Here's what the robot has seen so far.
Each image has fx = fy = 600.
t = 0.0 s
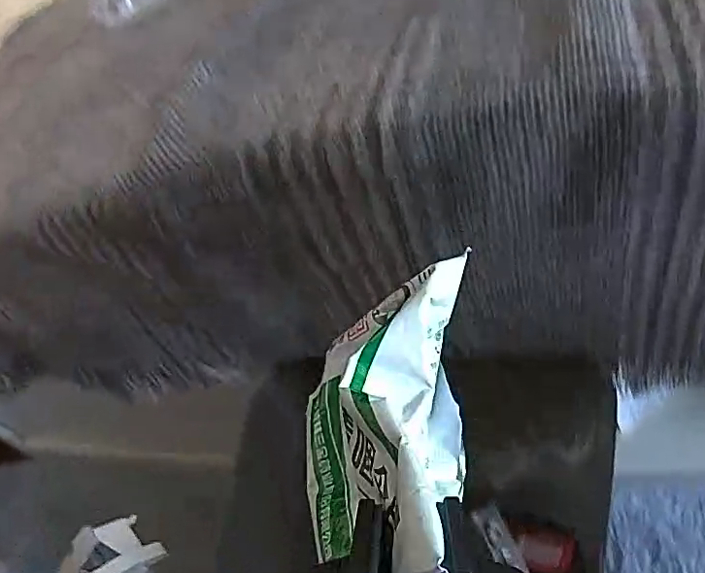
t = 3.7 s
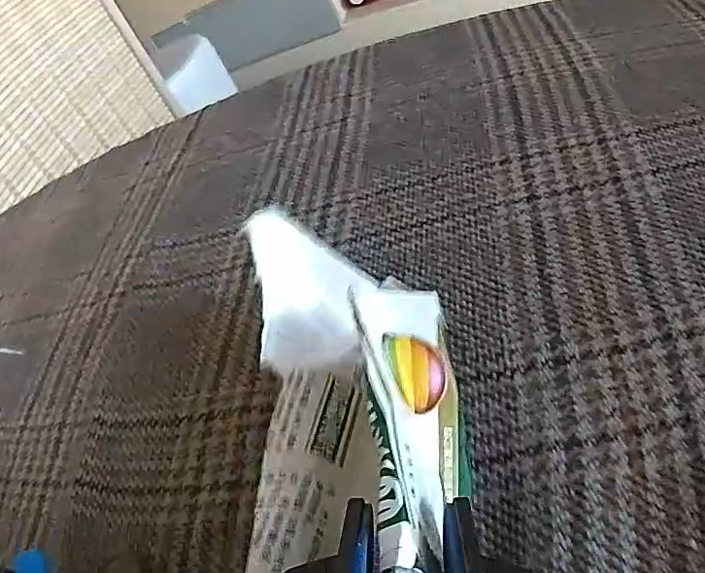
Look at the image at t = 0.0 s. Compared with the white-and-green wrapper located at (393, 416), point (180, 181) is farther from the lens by 92 mm.
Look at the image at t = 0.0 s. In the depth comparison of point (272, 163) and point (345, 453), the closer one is point (345, 453).
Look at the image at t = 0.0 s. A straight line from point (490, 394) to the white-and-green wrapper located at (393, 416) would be 172 mm long.
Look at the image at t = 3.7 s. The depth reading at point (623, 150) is 222 mm.
